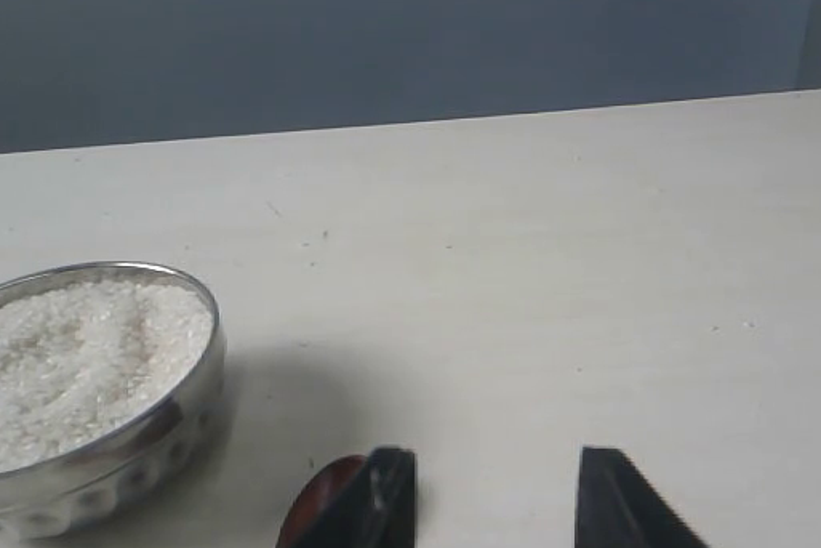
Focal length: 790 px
How far should I advance the hand so its fingertips are level with the small steel bowl at pixel (60, 494)?
(a) 0.14 m (b) 0.08 m
Answer:
(a)
Is the small steel bowl at pixel (60, 494) leftward or rightward of the gripper?
(a) right (b) left
Answer:
(b)
